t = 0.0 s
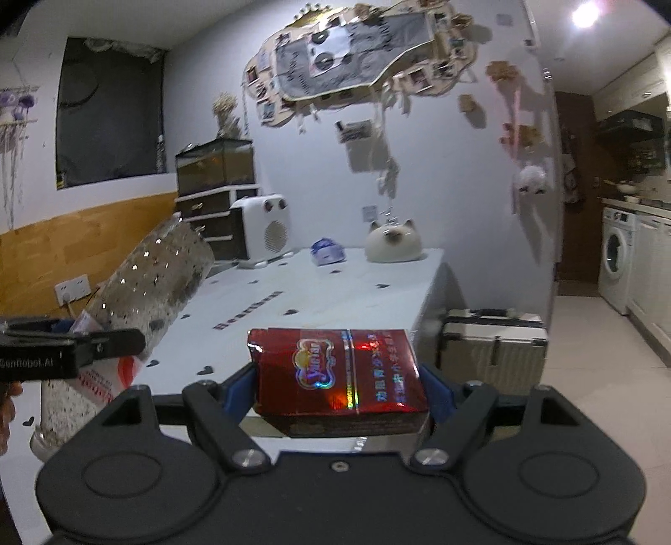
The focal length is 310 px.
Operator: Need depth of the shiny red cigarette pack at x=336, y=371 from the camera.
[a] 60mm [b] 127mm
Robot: b
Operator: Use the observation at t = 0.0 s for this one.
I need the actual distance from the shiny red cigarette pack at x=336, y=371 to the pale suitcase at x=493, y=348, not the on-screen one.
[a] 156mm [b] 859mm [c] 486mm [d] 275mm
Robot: b
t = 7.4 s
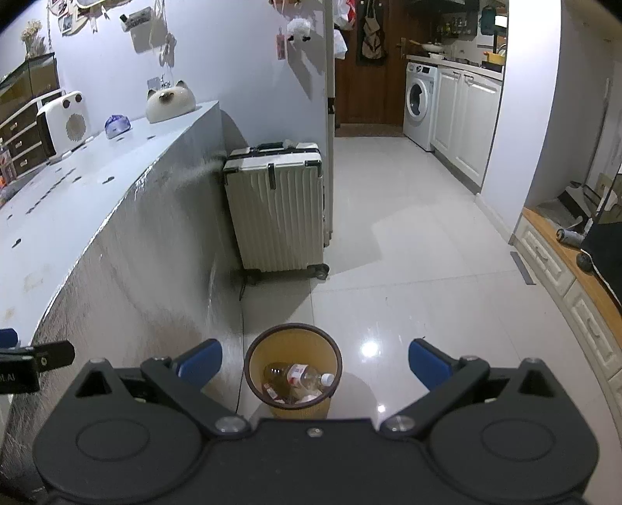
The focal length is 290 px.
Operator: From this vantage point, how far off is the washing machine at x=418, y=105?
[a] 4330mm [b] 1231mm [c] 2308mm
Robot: c
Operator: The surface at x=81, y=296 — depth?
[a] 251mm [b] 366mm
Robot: a
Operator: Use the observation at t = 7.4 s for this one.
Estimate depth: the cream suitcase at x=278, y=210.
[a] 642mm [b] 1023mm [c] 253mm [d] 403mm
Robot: b
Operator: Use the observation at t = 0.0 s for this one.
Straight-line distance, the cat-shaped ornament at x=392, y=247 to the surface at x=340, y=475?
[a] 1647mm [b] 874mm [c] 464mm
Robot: b
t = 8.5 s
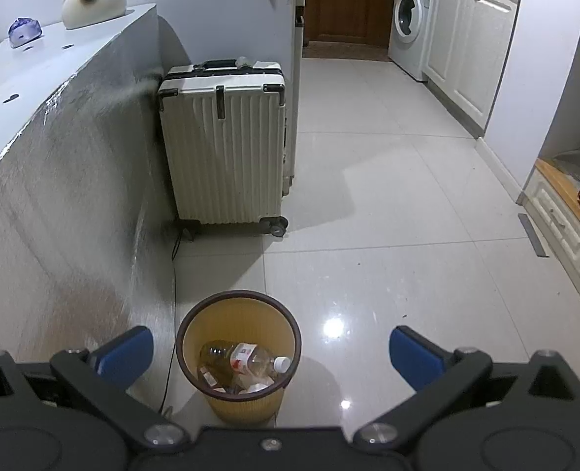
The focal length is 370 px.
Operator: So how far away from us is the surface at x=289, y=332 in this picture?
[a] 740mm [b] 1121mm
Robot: a
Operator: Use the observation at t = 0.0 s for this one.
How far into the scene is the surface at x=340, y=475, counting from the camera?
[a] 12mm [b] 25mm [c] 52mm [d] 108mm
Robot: c
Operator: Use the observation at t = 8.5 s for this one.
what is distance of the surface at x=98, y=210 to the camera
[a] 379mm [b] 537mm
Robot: b
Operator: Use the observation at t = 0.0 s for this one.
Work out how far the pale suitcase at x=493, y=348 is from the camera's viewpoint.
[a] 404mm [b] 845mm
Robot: b
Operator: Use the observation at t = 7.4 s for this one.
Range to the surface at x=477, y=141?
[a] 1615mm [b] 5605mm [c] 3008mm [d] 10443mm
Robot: a
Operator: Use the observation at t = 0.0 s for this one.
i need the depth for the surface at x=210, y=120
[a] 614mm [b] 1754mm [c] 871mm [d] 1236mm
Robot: d
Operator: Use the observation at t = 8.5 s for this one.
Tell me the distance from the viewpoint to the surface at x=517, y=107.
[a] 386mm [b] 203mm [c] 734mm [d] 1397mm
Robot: d
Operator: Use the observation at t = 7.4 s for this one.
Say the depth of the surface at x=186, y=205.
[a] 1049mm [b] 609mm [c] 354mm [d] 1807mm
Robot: b
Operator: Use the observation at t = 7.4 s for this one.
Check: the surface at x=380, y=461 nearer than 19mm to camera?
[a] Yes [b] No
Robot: b
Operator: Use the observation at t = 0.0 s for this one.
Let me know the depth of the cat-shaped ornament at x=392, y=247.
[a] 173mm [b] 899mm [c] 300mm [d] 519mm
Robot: b
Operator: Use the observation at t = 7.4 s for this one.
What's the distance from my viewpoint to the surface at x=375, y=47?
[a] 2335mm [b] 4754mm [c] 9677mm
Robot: a
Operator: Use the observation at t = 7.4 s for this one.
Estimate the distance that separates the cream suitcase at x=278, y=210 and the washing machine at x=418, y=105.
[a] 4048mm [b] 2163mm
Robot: b
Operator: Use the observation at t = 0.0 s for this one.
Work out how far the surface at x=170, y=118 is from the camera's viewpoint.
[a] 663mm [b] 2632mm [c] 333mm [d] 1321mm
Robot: d
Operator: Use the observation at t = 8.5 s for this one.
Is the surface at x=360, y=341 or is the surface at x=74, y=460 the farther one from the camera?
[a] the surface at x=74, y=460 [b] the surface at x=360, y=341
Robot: b
